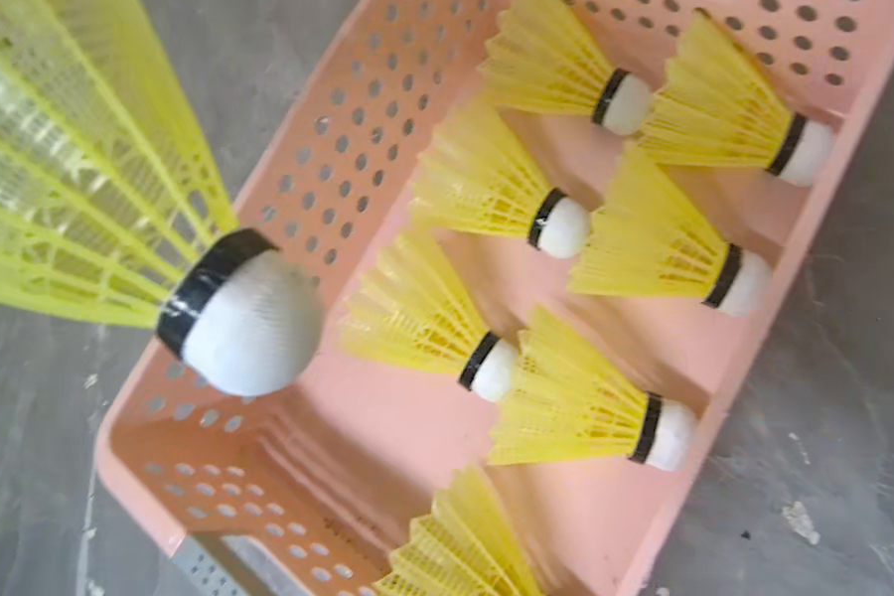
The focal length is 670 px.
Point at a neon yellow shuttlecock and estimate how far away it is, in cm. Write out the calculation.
Location: (108, 193)
Edge pixels: (32, 310), (139, 2)
Apparent size = √((139 − 32)² + (310 − 2)²) = 326 px
Physical size ≈ 4.5 cm
Depth = focal length × physical size ÷ apparent size = 670 × 4.5 ÷ 326 = 9.2 cm
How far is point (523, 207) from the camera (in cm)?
30.4
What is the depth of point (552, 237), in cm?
30.1
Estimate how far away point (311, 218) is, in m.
0.323
